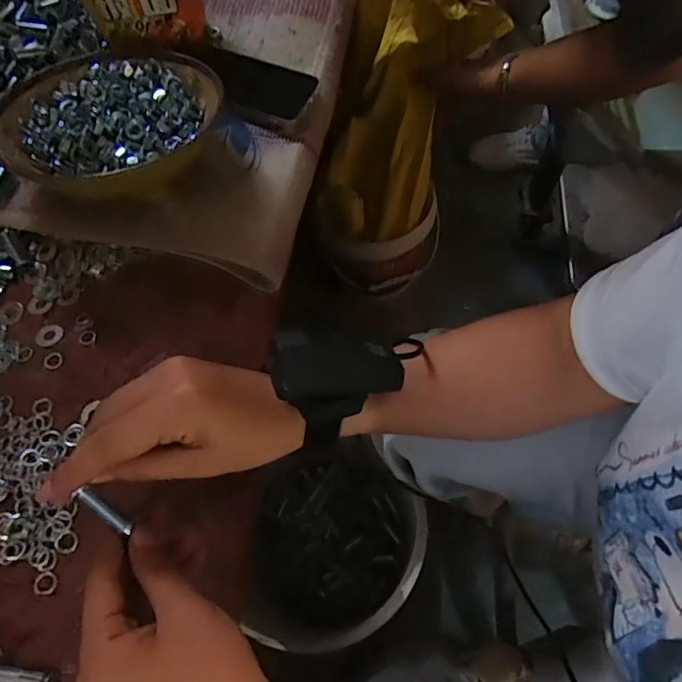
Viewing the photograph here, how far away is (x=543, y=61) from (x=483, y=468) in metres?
0.43

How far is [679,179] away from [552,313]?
0.80 meters

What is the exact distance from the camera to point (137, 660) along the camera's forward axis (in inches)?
8.60

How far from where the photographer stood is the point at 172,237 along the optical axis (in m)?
0.46

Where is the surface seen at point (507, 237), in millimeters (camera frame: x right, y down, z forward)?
(305, -189, 960)

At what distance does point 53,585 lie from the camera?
0.34m

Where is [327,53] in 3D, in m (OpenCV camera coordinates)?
(-0.014, -0.314, 0.581)

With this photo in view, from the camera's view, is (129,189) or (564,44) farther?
(564,44)

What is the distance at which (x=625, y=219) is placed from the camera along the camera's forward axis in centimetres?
92.8

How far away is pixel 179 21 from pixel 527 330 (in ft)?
1.59

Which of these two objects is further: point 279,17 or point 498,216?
point 498,216

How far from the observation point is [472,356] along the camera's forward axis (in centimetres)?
33.4

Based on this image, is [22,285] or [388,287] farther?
[388,287]

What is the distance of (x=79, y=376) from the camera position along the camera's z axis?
1.349 ft

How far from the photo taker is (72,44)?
561 mm

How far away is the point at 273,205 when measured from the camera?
0.47 m

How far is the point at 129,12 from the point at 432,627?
846 millimetres

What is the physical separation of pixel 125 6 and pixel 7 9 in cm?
18.6

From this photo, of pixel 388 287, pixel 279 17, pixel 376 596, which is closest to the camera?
pixel 279 17

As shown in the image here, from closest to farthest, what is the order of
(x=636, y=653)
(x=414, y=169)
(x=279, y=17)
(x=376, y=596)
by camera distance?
(x=636, y=653)
(x=279, y=17)
(x=376, y=596)
(x=414, y=169)

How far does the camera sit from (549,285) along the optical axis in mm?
938

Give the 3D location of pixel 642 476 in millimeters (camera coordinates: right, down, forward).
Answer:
(175, 79, 298)

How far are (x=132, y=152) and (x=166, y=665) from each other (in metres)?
0.39
